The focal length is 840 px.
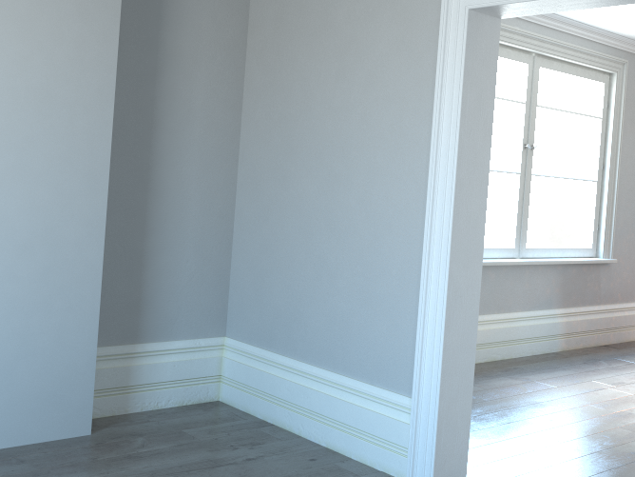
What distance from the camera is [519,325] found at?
6669 millimetres

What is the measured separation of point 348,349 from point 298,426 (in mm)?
523

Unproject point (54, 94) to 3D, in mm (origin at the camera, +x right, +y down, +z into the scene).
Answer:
(-1185, -651, 3860)

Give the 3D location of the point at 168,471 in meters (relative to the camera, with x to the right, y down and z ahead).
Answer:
(-0.63, 0.99, 3.72)

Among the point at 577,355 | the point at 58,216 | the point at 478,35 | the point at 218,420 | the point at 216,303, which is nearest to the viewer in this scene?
the point at 478,35

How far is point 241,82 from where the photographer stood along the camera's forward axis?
4.81m

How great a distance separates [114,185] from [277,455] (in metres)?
1.59

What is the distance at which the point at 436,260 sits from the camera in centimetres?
365

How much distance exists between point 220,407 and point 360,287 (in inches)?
48.9

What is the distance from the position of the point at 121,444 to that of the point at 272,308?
1036 mm

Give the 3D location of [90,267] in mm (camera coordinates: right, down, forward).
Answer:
(-1065, 131, 4060)

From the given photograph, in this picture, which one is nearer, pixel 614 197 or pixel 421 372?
pixel 421 372

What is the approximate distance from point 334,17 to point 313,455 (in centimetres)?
214

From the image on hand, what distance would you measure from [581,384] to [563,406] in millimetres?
712

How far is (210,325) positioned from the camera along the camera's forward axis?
15.9ft

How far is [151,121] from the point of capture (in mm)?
4483

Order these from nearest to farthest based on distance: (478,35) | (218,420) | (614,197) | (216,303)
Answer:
(478,35), (218,420), (216,303), (614,197)

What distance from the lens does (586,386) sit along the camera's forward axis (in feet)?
19.1

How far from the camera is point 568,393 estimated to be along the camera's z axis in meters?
5.57

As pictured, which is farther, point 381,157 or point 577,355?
point 577,355

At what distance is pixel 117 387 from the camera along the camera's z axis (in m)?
4.49

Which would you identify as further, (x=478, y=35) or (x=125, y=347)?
(x=125, y=347)

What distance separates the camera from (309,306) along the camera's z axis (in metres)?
4.35
